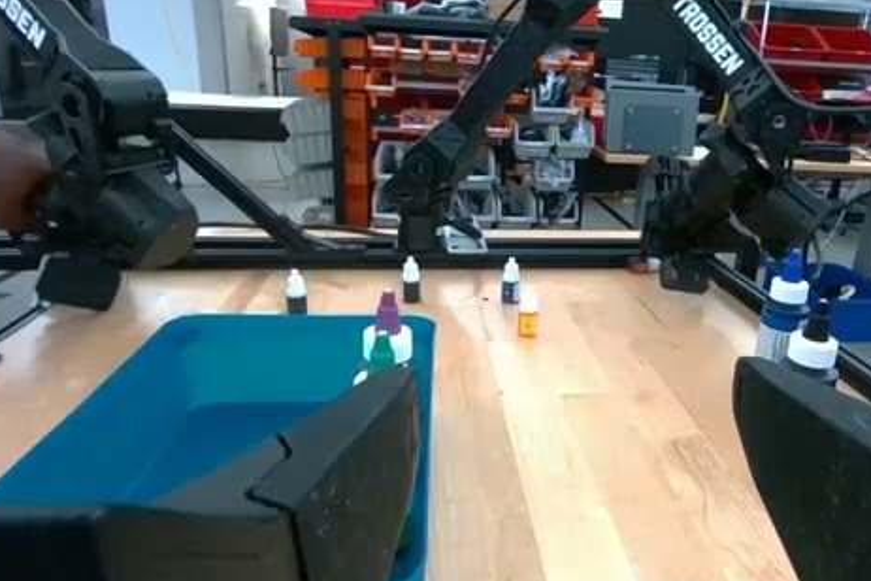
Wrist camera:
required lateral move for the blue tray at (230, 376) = left
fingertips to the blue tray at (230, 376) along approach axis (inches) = 11
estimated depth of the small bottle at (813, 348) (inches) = 15
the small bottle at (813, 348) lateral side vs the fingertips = right
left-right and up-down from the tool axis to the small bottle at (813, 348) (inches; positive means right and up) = 7, -5
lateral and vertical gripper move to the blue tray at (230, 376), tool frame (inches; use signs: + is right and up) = -9, -7
